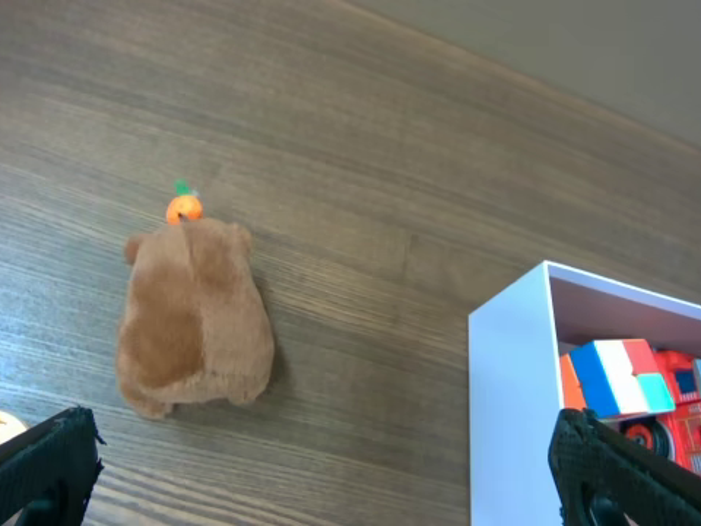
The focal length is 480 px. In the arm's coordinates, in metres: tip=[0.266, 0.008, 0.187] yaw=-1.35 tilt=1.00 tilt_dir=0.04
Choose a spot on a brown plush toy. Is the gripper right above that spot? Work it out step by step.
Brown plush toy: pixel (194, 357)
Where the gripper would land: (229, 496)
Offset right in the image: about -0.029 m
Offset up in the image: about 0.054 m
Image right, in the arm's axes = (cos(yaw), sin(yaw)) = (cos(-1.35), sin(-1.35)) = (0.219, -0.976)
Image up, in the arm's axes = (-sin(yaw), cos(yaw)) = (0.976, 0.219)
Move = offset right * image right + offset up * image up = -0.029 * (0.219, -0.976) + 0.054 * (0.976, 0.219) = (0.046, 0.040) m
Goal = tip + move = (0.266, 0.008) + (0.046, 0.040) = (0.312, 0.048) m
Distance to move = sqrt(0.046^2 + 0.040^2) = 0.061 m
Lined up (within 0.02 m)? 0.061 >= 0.02, so no
